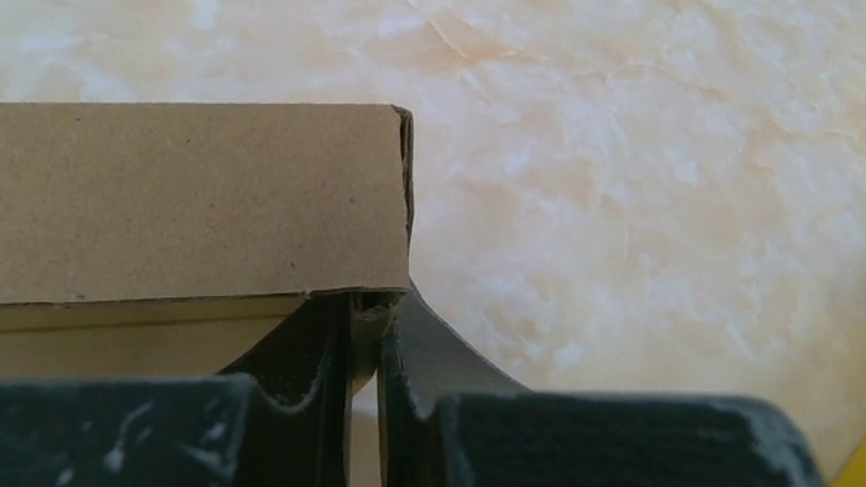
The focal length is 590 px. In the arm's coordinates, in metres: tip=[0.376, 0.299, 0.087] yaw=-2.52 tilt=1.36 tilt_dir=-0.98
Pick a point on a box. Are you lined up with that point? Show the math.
Box: at (145, 205)
Where the gripper would land, going straight down: (370, 266)
Error right in the image ≈ -0.042 m
Error up in the image ≈ -0.014 m (measured parallel to the ground, though from here the point appears above the landing spot)
Image right, in the arm's axes = (cos(yaw), sin(yaw)) = (cos(-2.52), sin(-2.52)) = (-0.813, -0.582)
Image up, in the arm's axes = (-sin(yaw), cos(yaw)) = (0.582, -0.813)
Move = error right × image right + error up × image up = -0.042 × (-0.813, -0.582) + (-0.014) × (0.582, -0.813) = (0.026, 0.036) m
Target = tip + move = (0.376, 0.299) + (0.026, 0.036) = (0.402, 0.335) m
Length of the move = √(0.026² + 0.036²) = 0.044 m
Lined up (within 0.02 m)? 0.044 ≥ 0.02, so no
